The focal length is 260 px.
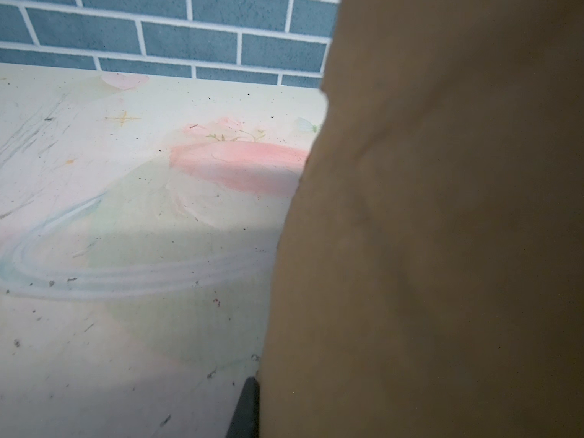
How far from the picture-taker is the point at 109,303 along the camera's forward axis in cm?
12.0

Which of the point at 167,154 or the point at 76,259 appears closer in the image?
the point at 76,259

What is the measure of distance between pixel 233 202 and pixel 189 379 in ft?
0.377

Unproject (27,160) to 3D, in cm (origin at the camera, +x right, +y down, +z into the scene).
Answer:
(-20.2, -4.2, 17.9)

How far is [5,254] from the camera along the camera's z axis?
12.5cm

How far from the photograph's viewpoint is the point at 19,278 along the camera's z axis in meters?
0.119

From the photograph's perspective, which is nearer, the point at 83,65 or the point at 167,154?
the point at 167,154

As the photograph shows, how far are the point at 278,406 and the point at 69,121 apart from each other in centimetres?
29.1

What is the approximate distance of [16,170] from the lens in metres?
0.170

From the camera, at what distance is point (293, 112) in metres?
0.321

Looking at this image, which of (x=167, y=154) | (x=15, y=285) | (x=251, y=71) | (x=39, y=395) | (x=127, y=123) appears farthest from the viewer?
(x=251, y=71)

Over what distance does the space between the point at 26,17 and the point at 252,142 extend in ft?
1.039

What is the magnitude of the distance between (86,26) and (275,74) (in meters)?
0.245

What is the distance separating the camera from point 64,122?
8.73 inches

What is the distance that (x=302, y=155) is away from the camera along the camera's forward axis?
25.6cm

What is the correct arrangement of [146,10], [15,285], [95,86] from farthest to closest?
[146,10] > [95,86] > [15,285]

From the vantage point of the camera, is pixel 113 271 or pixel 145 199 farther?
pixel 145 199

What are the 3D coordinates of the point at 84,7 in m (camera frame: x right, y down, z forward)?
(-0.248, -0.235, 0.300)

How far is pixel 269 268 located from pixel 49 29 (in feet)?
1.325

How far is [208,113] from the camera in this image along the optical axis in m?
0.281

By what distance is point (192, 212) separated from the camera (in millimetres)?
175

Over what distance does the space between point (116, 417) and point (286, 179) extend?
7.12 inches

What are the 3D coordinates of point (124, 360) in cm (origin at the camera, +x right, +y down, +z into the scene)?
(-7.5, 5.9, 10.4)
